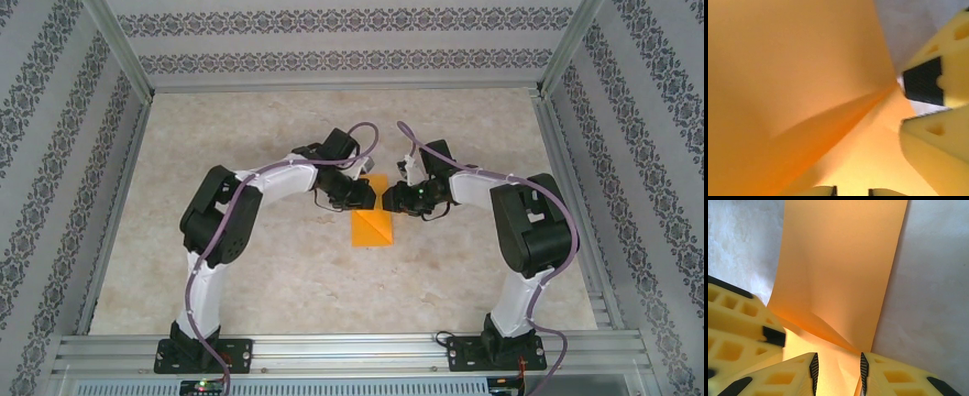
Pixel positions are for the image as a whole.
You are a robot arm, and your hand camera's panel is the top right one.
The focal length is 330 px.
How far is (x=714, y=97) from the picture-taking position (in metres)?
0.097

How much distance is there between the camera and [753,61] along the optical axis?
10.1cm

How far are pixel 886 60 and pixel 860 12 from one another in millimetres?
23

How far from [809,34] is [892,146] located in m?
0.064

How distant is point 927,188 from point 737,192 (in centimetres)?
9.6

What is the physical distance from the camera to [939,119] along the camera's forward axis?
3.71 inches

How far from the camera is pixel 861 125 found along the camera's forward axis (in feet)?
0.432

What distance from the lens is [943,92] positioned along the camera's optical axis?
0.126 meters

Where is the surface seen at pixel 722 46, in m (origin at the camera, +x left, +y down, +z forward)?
(0.033, -0.015, 0.095)

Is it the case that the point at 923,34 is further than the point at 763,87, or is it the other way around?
the point at 923,34

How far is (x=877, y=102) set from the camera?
0.134 meters

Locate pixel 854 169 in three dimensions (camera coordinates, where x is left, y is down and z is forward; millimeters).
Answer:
(-7, 29, 135)

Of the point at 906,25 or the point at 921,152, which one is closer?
the point at 921,152

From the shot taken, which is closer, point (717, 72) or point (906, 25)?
point (717, 72)

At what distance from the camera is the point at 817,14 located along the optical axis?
0.110 metres

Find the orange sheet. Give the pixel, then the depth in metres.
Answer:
[713, 46], 0.094 metres

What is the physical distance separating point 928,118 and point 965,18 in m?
0.048

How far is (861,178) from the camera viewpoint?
138 millimetres
